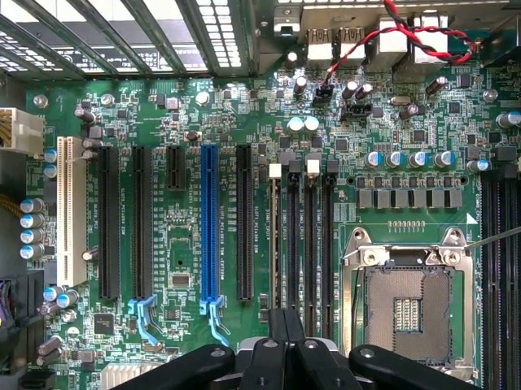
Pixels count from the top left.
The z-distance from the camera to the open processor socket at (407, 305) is 0.189 meters.
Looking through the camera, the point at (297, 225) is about 0.191 meters away.
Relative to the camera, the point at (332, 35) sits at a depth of 0.181 meters.
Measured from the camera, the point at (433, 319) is 0.188 meters away.
